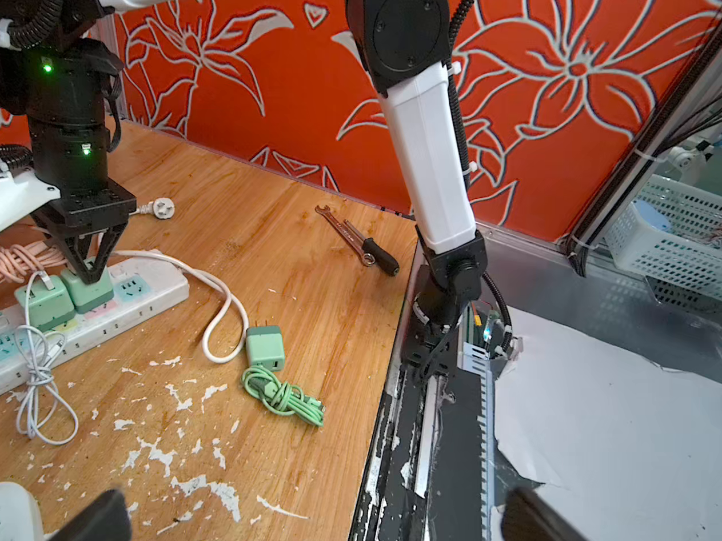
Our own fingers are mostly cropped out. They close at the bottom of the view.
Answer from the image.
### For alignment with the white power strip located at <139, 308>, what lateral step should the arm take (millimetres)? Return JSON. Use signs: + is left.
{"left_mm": 202}

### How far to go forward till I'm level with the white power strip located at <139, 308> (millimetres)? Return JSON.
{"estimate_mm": 337}

